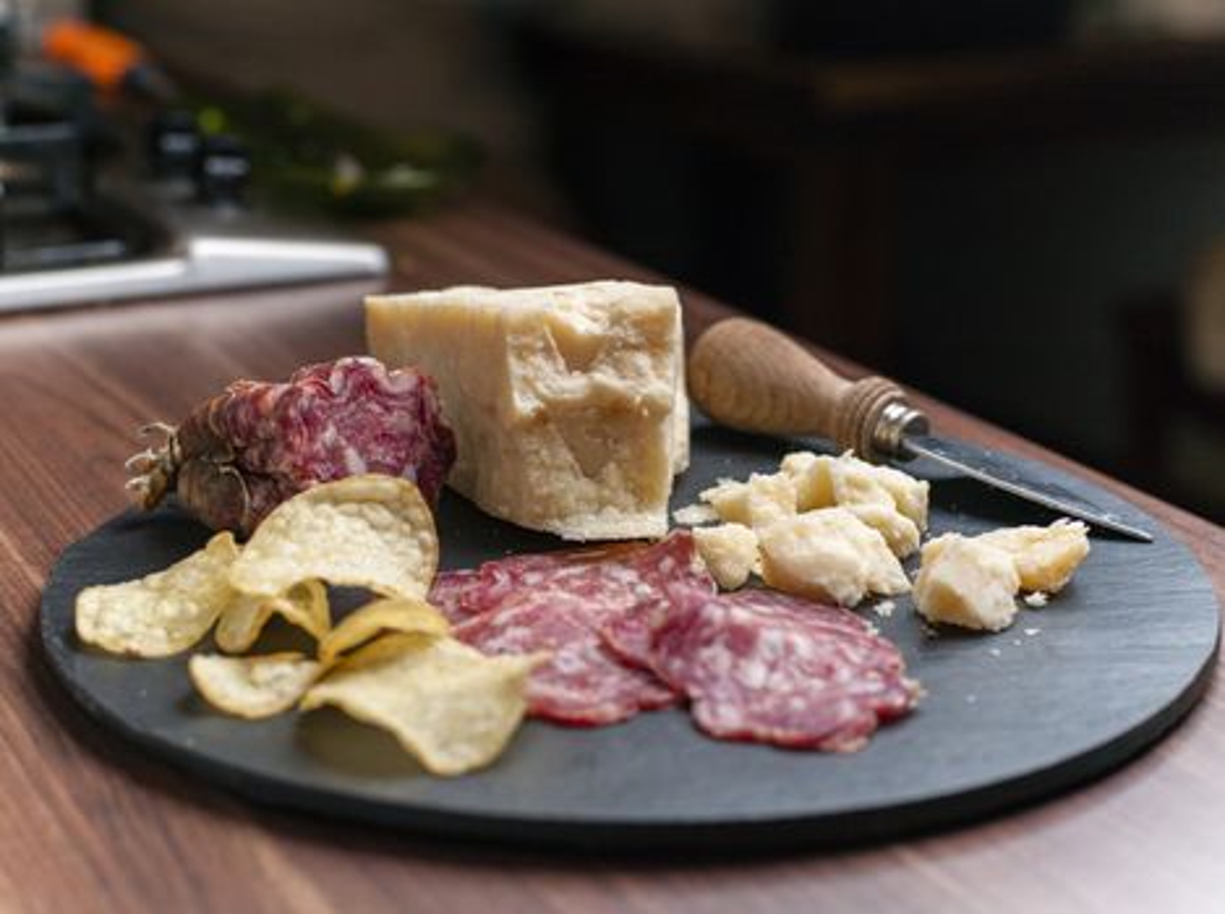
the potato chip located at x=432, y=698 z distance from camera (inches)	30.8
straight-line distance the whole salami sausage located at x=296, y=442 to the cheese crumb located at x=829, y=557 (inches)	6.1
additional distance the cheese knife located at x=844, y=413 beyond the spot at pixel x=672, y=562 (inches)	5.4
distance from camera to the parmesan cheese wedge located at x=552, y=398 (inches)	36.6
estimated depth of the salami slice with white fat located at x=782, y=669 (inches)	31.8
the cheese knife located at x=844, y=413 distance from the parmesan cheese wedge located at x=552, y=398 (inches)	4.7
